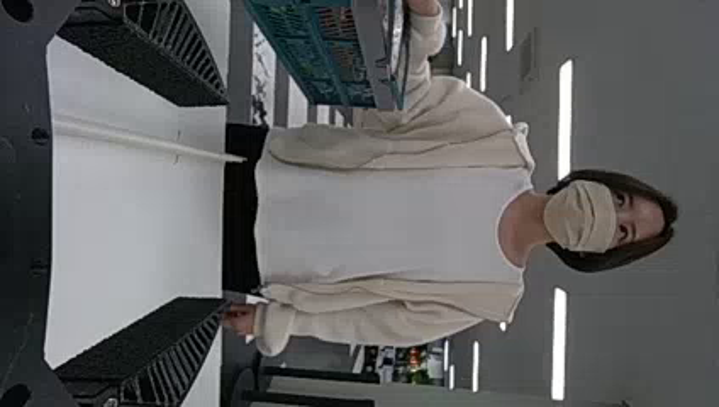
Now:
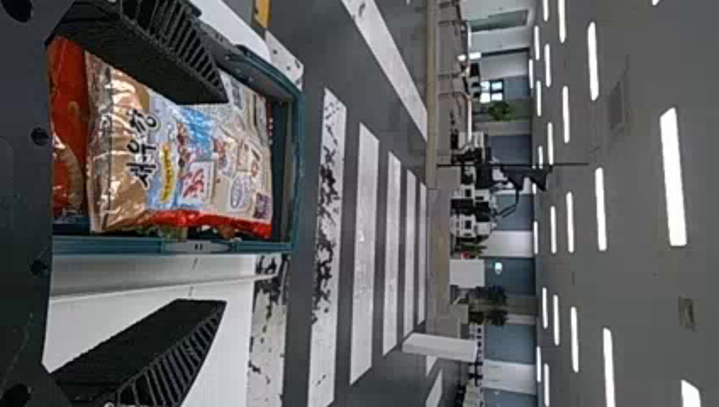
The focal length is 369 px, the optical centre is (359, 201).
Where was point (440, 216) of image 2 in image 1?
hidden
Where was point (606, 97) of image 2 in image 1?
[518, 48]
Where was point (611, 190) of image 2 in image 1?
hidden
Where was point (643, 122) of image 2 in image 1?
[547, 73]
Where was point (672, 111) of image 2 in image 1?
[569, 63]
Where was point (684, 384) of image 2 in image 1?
[558, 290]
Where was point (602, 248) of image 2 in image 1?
hidden
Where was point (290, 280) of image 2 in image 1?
hidden
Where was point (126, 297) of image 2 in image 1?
[128, 152]
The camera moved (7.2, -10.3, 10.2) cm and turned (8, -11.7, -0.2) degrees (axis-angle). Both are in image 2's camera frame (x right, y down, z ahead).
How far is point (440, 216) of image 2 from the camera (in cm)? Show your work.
Same point in image 1: hidden, so can't triangulate
Depth ≈ 731.0 cm
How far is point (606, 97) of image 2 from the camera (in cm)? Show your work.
Same point in image 1: (518, 48)
Lens distortion: small
Without the rotation = (518, 48) rotated by (-8, 11.7, 0.2) degrees = (607, 92)
Parallax in y = 92 − 97 = -5 px, too small to triangulate
Depth ≈ 531.1 cm
